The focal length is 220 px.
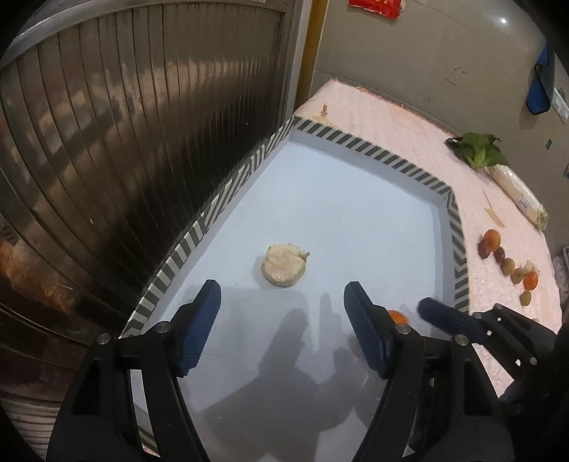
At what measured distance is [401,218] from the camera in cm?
21.6

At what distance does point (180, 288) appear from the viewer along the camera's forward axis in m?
0.144

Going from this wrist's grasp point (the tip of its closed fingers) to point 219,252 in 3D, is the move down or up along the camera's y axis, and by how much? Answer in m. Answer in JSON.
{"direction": "up", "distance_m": 0.019}

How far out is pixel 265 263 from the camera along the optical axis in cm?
15.1

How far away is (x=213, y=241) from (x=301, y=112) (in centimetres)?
28.2

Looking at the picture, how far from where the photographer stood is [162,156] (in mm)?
269

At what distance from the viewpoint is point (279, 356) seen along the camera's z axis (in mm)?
129

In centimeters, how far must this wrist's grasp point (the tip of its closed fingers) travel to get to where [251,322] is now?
3.5

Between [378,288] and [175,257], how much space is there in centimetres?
15.6

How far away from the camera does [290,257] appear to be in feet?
0.499

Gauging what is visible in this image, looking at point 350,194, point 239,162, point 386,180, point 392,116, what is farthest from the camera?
point 239,162

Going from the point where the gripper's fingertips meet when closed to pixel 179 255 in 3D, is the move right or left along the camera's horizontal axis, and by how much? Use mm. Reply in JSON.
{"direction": "left", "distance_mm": 65}

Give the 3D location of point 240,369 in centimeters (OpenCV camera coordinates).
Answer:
(-2.7, 8.9, 12.0)

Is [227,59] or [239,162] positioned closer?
[227,59]

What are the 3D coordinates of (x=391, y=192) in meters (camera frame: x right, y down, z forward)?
(0.132, -0.047, 0.238)

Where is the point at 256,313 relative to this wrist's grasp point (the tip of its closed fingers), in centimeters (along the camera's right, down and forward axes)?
(-1.7, 2.2, 1.4)

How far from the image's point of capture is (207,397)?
0.105 metres

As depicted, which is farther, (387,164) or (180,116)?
(180,116)

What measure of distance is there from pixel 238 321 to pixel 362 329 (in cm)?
8.6

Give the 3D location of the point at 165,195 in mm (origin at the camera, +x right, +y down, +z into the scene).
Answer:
(-185, -58, 309)

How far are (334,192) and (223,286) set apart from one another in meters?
0.144

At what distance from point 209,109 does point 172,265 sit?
310 millimetres

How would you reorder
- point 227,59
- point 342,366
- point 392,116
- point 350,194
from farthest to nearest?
point 392,116
point 227,59
point 350,194
point 342,366

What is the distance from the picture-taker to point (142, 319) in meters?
0.105

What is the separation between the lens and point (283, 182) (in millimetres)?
219

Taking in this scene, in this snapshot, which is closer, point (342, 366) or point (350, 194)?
point (342, 366)

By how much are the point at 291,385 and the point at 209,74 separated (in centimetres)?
40.2
